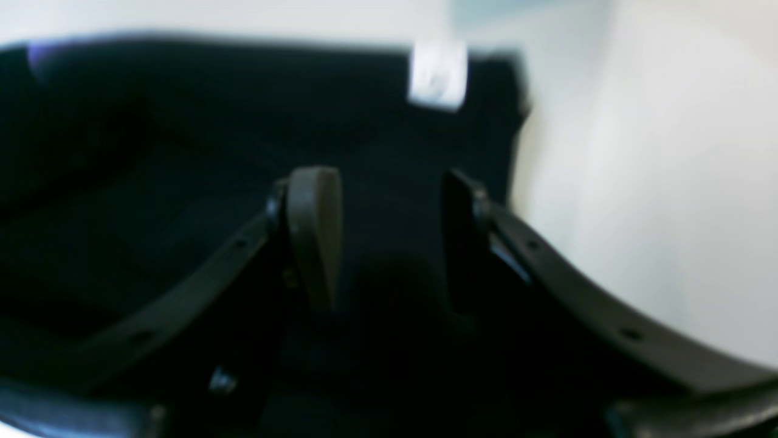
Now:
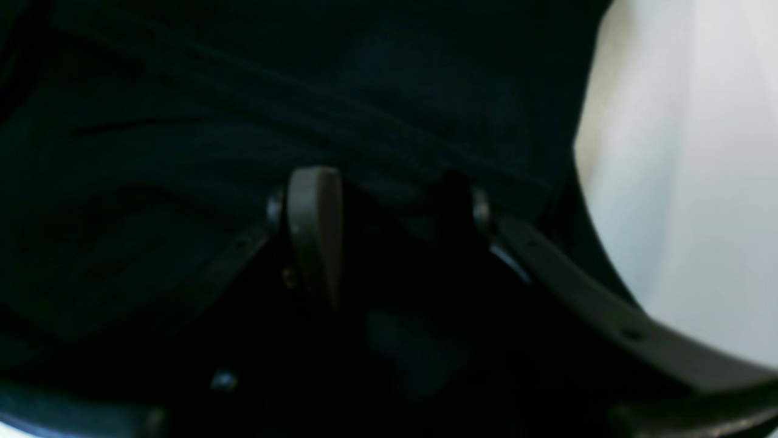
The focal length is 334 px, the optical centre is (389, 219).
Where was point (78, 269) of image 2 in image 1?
[166, 250]
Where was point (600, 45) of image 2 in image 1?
[533, 117]
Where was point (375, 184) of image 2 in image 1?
[377, 202]
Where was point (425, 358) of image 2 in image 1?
[407, 317]
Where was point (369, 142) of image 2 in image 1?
[374, 174]
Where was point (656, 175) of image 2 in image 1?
[568, 207]
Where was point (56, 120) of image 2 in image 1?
[150, 145]
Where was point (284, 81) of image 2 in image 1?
[317, 129]
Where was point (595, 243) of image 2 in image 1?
hidden
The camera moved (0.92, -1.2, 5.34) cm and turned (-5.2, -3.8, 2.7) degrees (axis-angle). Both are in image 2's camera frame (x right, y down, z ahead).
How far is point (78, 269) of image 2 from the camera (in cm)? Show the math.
In image 1: (166, 250)
Lens distortion: small
With the camera's turn undone = (166, 250) rotated by (5.2, 3.8, -2.7) degrees = (199, 228)
Shift in x = 199 - 78 = 121 px
Pixels from centre = 199 - 389 = -190 px
Depth = (focal length * move right - pixels from centre * move ahead) / shift = (334 * 0.92 - (-190) * 5.34) / 121 = (307.28 - (-1014.6)) / 121 = 1321.88 / 121 = 10.9 cm
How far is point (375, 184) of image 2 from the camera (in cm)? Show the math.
In image 1: (377, 202)
Lens distortion: small
With the camera's turn undone = (377, 202) rotated by (5.2, 3.8, -2.7) degrees = (398, 171)
Shift in x = 398 - 375 = 23 px
Pixels from centre = 398 - 389 = 9 px
Depth = (focal length * move right - pixels from centre * move ahead) / shift = (334 * 0.92 - 9 * 5.34) / 23 = (307.28 - 48.06) / 23 = 259.22 / 23 = 11.3 cm
